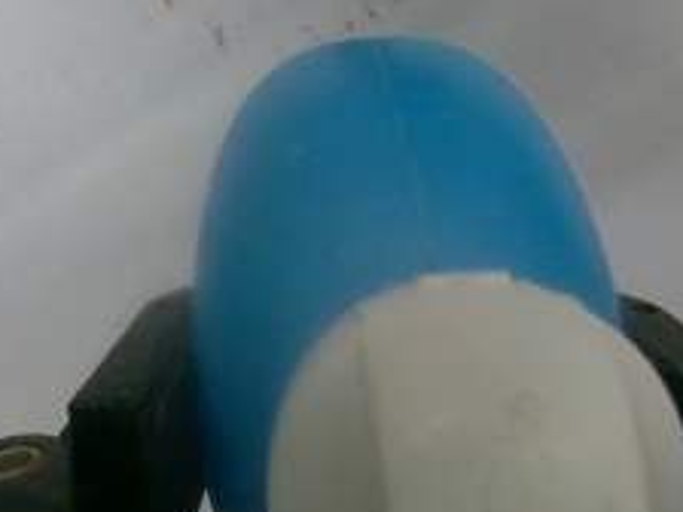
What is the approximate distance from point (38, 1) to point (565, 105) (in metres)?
0.19

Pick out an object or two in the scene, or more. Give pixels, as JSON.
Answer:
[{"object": "white cap", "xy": [486, 473]}, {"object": "blue plastic bottle", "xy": [394, 199]}]

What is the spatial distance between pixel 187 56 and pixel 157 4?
0.02 m

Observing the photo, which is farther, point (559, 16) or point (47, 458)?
point (559, 16)

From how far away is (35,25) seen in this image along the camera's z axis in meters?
0.23

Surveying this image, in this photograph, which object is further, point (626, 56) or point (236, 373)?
point (626, 56)

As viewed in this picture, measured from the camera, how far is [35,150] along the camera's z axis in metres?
0.23

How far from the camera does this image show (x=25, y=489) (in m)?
0.06

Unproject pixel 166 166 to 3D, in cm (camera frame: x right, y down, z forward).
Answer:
(-6.2, -3.2, 23.5)

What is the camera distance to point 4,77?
232mm

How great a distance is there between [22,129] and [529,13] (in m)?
0.18

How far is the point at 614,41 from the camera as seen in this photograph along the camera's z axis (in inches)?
9.68

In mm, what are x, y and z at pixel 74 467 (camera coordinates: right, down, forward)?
(-28, 23, 69)

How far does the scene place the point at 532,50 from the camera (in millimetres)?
244

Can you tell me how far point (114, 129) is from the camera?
234 mm

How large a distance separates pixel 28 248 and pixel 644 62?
23.2 cm

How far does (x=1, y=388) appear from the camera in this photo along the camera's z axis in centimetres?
23.0

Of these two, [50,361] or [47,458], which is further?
[50,361]
